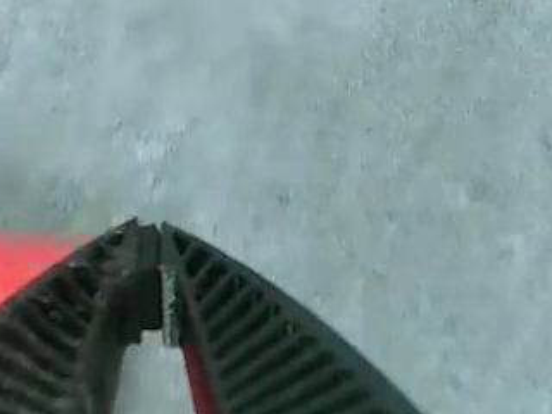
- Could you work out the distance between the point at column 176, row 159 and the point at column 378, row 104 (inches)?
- 2.6 inches
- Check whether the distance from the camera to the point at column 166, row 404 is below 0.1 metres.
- no
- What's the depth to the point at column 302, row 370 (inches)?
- 3.9 inches
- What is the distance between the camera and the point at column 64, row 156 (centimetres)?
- 20.6 centimetres
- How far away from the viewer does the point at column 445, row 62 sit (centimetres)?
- 24.7 centimetres
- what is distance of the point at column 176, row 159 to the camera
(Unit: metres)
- 0.218 metres
